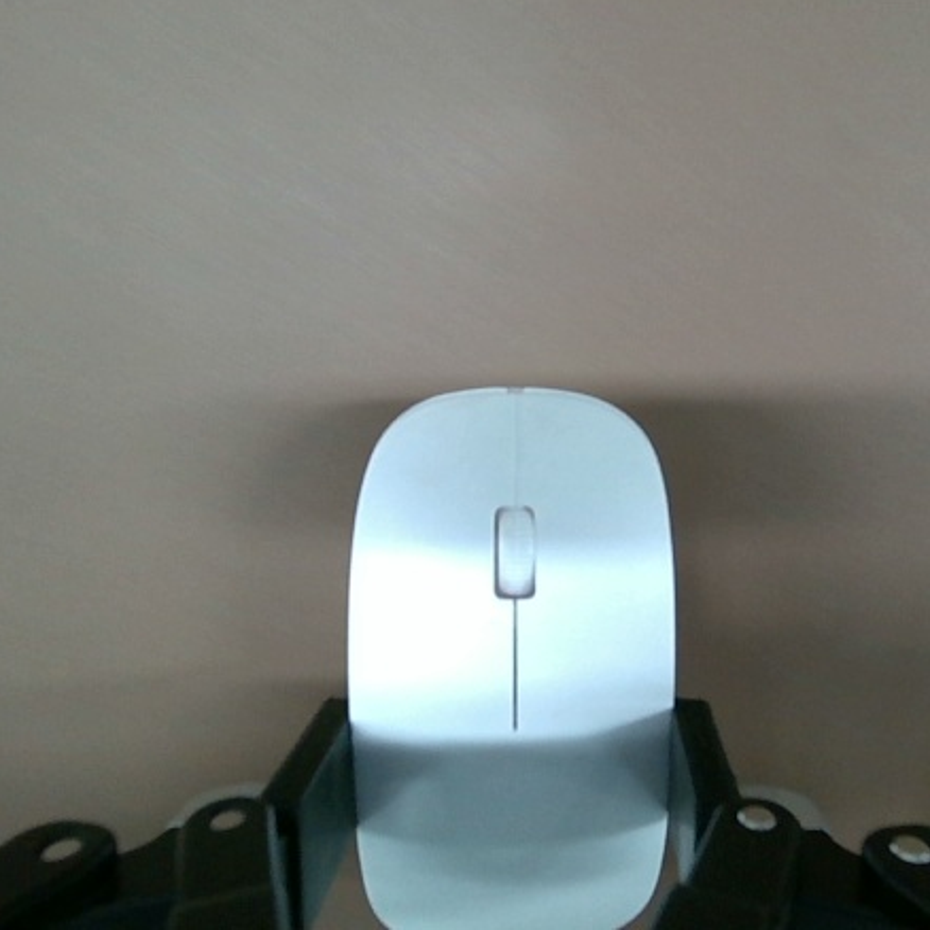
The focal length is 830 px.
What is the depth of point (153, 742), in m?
0.185
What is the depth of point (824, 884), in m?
0.106
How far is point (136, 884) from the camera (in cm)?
10.7
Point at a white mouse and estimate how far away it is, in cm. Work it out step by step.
Location: (512, 631)
Edges: (349, 659), (674, 659)
Size in the image = 674 - 349 = 325 px
Actual size ≈ 5.4 cm
Distance = focal length × actual size / size in the image = 830 × 5.4 / 325 = 13.8 cm
